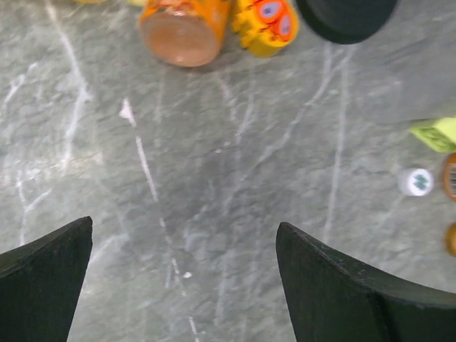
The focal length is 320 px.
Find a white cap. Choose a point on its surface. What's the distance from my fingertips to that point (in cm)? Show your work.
Where the fingertips would meet: at (184, 226), depth ≈ 14.9 cm
White cap: at (415, 181), depth ≈ 32.7 cm
Forward = object depth - fingertip depth = 32.7 - 14.9 = 17.8 cm
Right of the fingertips ≈ 23.3 cm
Down from the fingertips ≈ -2.4 cm
Distance = √(forward² + right² + down²) = √(17.8² + 23.3² + (-2.4)²) = 29.4 cm
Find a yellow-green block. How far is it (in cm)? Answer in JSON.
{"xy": [437, 133], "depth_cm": 31.5}
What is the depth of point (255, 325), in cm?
32.1
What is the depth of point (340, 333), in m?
0.082
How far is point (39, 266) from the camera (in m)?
0.098
